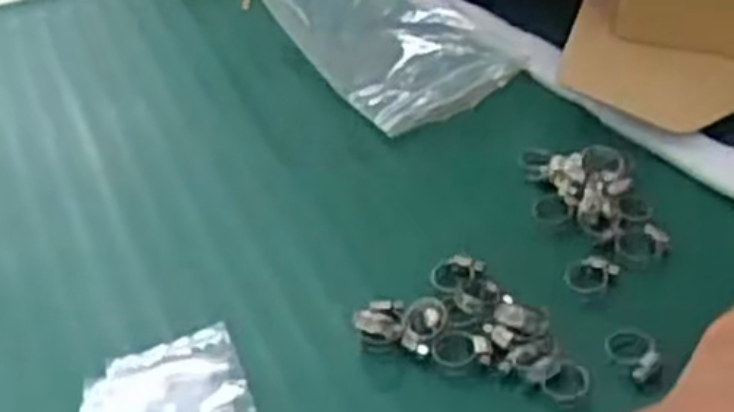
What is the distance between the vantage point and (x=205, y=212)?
0.633 metres

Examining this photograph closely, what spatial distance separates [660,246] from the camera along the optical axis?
557mm

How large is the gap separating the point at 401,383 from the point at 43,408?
168 mm

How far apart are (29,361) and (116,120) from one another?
0.209 metres

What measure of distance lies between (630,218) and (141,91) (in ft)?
1.114

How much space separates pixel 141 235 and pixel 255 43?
0.186 m

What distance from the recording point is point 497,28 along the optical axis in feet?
2.310

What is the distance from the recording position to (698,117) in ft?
2.197

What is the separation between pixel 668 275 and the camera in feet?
1.779

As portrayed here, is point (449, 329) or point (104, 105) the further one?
point (104, 105)

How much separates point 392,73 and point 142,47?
0.607 ft

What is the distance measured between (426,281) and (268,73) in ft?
0.761

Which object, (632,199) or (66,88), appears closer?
(632,199)

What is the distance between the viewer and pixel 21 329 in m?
0.555

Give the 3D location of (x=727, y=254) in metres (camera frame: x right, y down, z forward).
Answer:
(0.182, 0.025, 0.547)

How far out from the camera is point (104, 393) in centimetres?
51.5

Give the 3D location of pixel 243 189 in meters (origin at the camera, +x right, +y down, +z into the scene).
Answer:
(-0.072, -0.010, 0.644)

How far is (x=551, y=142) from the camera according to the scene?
24.64 inches

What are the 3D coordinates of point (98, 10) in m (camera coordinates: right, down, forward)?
(-0.192, -0.140, 0.792)

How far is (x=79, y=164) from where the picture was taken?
26.09 inches

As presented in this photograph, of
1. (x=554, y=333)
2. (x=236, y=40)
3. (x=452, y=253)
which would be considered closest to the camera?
(x=554, y=333)

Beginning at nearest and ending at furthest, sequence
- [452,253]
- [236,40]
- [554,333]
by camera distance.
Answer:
[554,333], [452,253], [236,40]

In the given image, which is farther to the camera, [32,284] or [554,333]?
[32,284]
